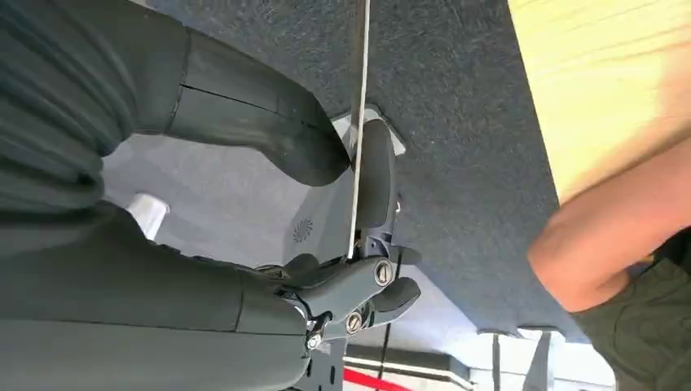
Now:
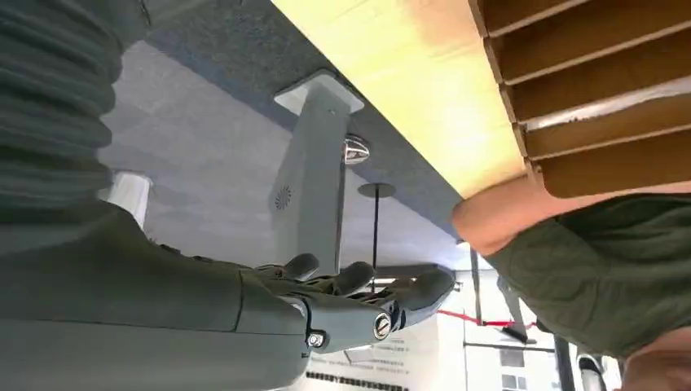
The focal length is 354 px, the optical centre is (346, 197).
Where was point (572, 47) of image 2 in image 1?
out of view
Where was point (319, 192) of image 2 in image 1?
[343, 231]
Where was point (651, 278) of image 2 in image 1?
out of view
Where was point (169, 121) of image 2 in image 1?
[201, 143]
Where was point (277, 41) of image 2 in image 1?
[327, 68]
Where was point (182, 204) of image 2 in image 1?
[194, 239]
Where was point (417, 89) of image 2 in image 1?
out of view
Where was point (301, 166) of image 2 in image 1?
[329, 199]
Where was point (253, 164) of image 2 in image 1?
[276, 204]
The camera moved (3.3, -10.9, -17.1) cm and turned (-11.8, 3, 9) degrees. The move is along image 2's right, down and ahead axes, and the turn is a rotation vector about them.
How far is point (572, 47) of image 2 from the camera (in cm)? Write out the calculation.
In image 1: out of view, so can't triangulate
Depth by eye ≈ 15.6 cm
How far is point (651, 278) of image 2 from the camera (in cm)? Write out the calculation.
In image 1: out of view, so can't triangulate
Depth by eye ≈ 60.1 cm
